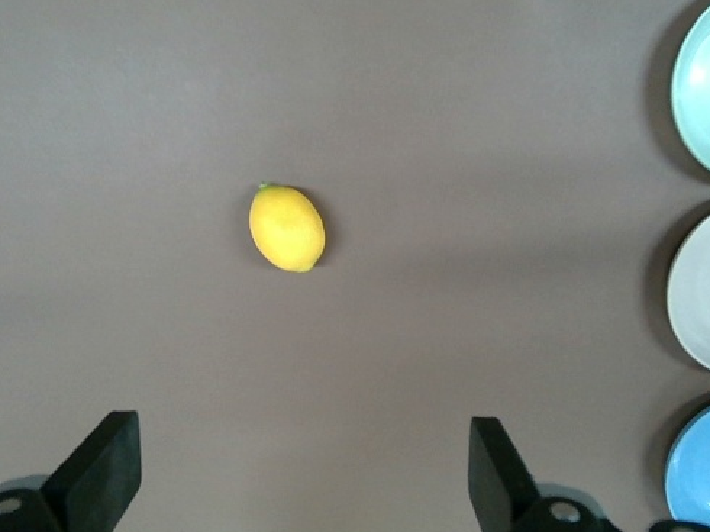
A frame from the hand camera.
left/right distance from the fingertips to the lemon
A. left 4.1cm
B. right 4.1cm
A
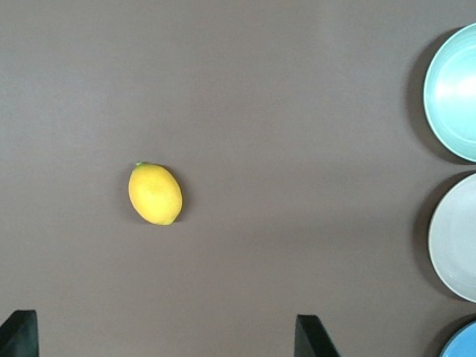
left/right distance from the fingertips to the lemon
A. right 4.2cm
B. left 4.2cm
B
